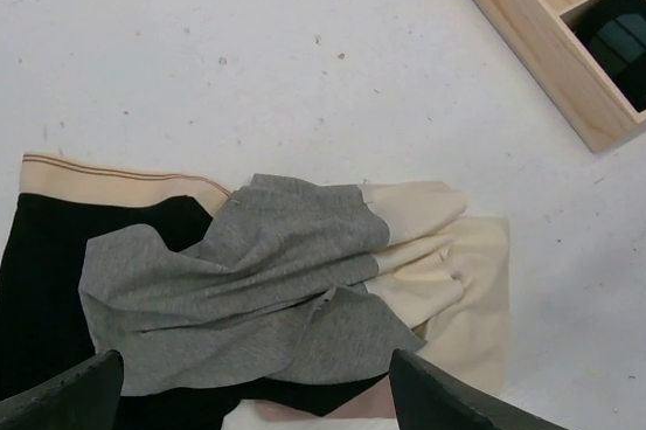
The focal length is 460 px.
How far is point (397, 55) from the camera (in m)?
0.416
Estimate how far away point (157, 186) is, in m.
0.374
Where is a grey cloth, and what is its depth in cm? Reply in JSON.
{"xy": [265, 299], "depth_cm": 31.9}
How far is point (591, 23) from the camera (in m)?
0.395
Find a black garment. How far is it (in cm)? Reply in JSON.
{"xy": [36, 337], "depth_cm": 34.3}
